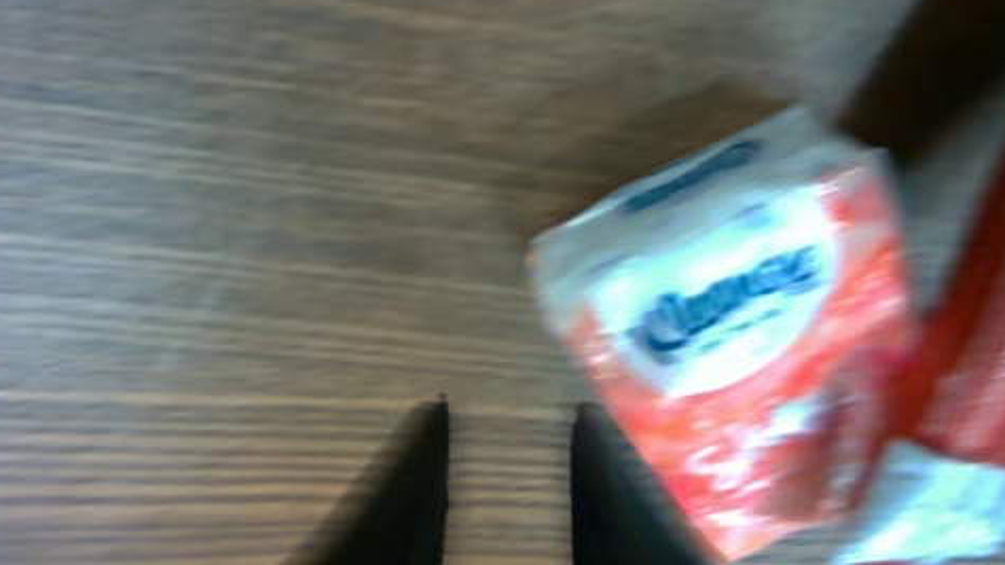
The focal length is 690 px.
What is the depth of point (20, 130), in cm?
10.9
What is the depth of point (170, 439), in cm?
13.8
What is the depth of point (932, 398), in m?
0.108
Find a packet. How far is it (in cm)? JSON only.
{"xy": [720, 282], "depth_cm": 9.9}
